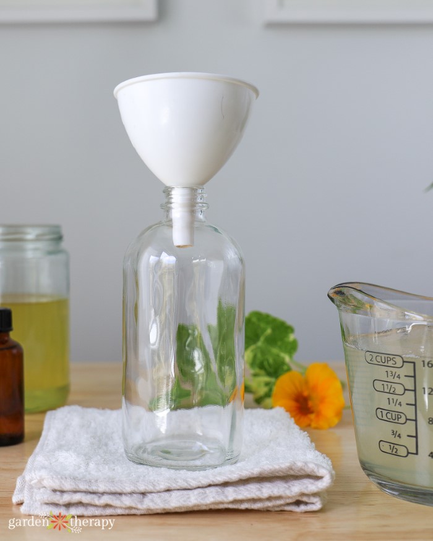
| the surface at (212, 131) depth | 55 centimeters |
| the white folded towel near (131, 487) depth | 51 centimeters |
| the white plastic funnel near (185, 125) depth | 54 centimeters |
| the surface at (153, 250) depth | 59 centimeters |
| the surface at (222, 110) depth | 55 centimeters |
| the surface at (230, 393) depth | 59 centimeters |
